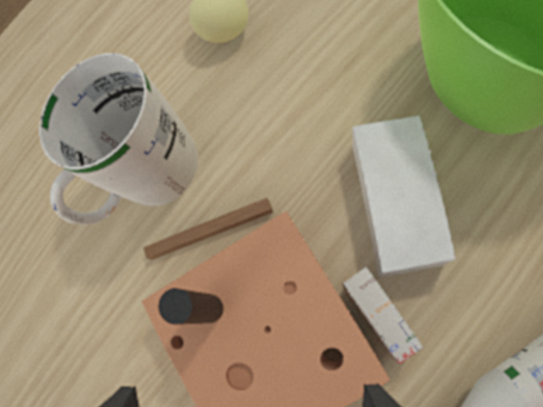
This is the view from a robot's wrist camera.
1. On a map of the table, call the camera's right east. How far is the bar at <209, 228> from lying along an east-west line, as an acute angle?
roughly 19°
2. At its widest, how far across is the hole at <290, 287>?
roughly 10 millimeters
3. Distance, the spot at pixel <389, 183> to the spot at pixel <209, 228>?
roughly 146 millimeters
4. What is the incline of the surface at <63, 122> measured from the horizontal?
roughly 90°
